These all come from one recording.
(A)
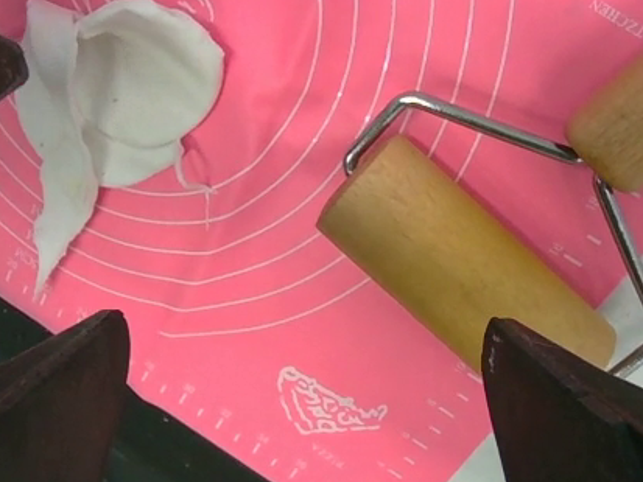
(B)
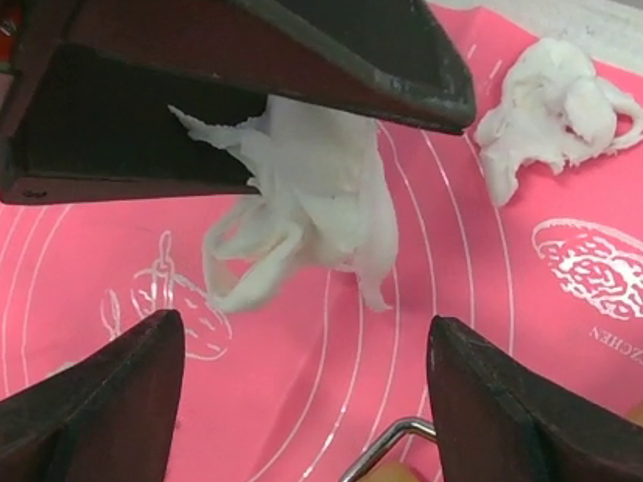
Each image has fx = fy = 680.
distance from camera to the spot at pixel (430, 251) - 0.219 metres.
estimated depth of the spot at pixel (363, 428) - 0.216 metres.
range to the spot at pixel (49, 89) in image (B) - 0.142 metres.
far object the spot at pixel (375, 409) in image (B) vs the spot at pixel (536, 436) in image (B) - The spot at pixel (375, 409) in image (B).
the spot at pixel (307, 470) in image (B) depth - 0.221 metres.
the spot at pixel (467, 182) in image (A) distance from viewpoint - 0.228 metres.
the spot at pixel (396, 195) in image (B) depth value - 0.228 metres.
